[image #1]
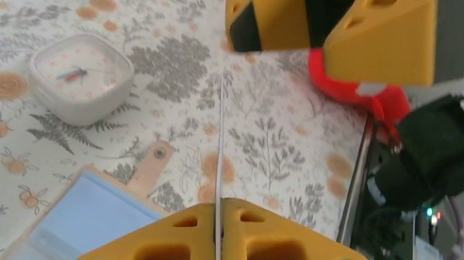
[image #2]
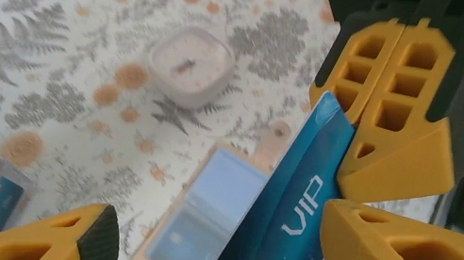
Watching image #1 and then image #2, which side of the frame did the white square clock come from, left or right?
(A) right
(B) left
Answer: B
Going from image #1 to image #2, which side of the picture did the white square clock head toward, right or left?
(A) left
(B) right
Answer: B
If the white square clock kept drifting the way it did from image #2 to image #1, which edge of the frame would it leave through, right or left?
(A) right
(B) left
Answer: B
